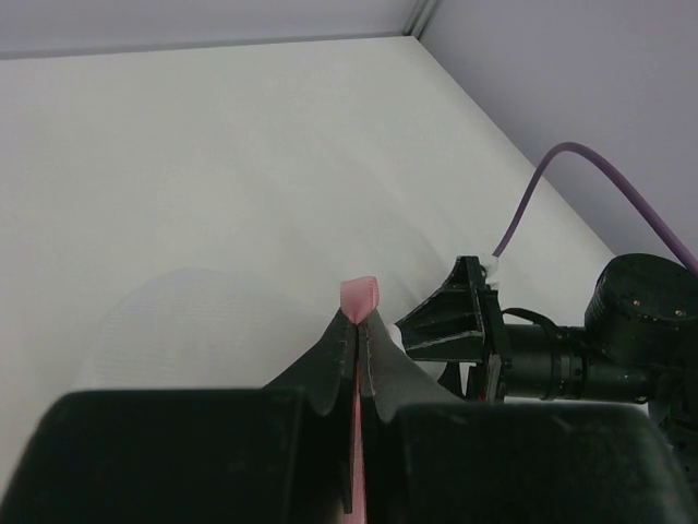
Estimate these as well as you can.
### How far is pixel (x=82, y=346) from me, looking through this camera in centimeters?
31cm

### please estimate depth for pixel (x=375, y=36)
In centimeters, please.
75cm

### Is pixel (x=105, y=39) nearer to the point the photo was taken from than pixel (x=177, y=345)? (Y/N)
N

### Which is nearer in depth, pixel (x=218, y=36) or pixel (x=152, y=250)?
pixel (x=152, y=250)

### What's the range from the camera to pixel (x=48, y=347) in centimeters?
31cm

### What is the distance between pixel (x=177, y=345) and pixel (x=82, y=346), measured point to point in centimeters?
7cm

### Straight-line distance, pixel (x=48, y=347) to pixel (x=105, y=39) in centimeters?
38cm

### What is the distance between pixel (x=152, y=250) and pixel (x=218, y=36), measured point to point in centimeters?
36cm

